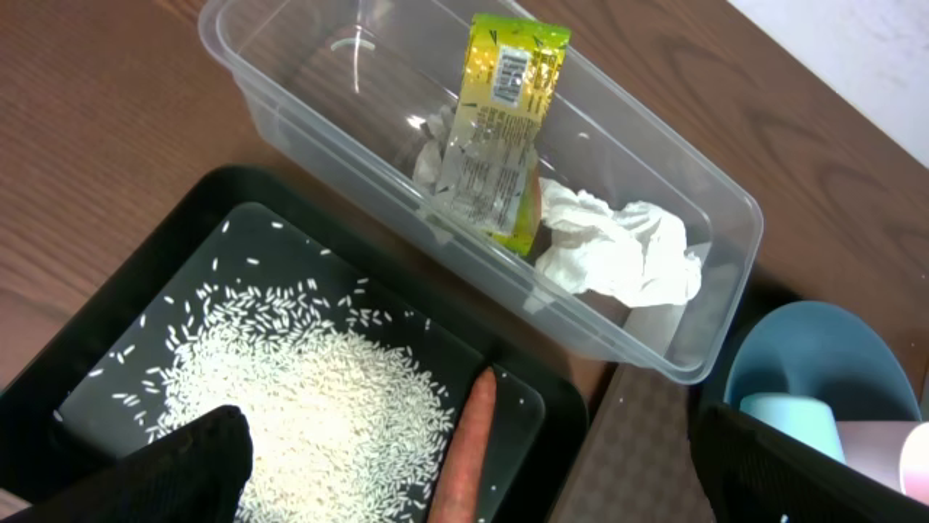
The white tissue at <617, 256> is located 23.5 centimetres from the end effector's fingertips.
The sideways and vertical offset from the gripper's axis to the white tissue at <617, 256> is 9.7 centimetres right and 5.9 centimetres down.
